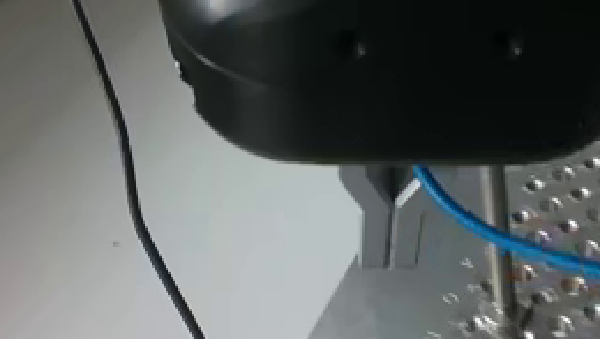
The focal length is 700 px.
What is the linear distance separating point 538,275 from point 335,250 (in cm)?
97.5

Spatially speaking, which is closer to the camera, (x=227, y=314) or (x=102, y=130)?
(x=227, y=314)

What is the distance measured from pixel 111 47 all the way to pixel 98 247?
0.801m

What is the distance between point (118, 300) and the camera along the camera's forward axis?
1.288 metres

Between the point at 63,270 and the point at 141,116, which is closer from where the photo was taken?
the point at 63,270

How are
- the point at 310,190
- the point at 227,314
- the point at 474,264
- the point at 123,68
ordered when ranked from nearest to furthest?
the point at 474,264 < the point at 227,314 < the point at 310,190 < the point at 123,68

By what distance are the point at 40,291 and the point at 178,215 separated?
296 millimetres

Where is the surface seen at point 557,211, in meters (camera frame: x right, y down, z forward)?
(0.112, 0.018, 0.299)

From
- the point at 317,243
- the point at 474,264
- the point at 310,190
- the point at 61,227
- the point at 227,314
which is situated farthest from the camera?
the point at 61,227

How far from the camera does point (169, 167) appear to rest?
5.056ft

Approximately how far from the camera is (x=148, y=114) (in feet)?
5.643

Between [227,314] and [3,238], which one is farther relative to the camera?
[3,238]

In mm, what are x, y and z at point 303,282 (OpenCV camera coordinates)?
(6, 195, 1199)

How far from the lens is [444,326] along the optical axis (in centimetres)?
27.1

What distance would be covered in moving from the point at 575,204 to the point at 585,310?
5.6 centimetres

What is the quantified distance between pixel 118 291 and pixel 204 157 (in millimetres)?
363

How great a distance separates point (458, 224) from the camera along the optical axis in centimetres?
30.8

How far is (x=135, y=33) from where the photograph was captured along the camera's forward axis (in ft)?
6.753

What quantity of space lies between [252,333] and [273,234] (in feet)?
0.729

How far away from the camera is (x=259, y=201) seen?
138.6cm

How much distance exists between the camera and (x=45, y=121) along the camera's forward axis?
183.2 cm

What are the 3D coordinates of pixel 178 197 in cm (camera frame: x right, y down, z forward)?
(-24.8, 5.8, 145.4)

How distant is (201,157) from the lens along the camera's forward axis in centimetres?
153.6
